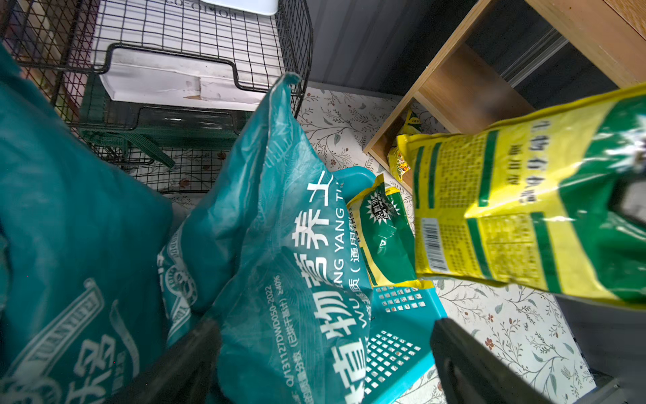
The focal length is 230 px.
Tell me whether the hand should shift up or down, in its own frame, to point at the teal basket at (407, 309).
down
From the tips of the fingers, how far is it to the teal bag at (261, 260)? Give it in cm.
~7.3 cm
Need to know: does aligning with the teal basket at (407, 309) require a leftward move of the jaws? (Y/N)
N
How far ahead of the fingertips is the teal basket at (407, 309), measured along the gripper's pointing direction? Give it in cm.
~17.4 cm
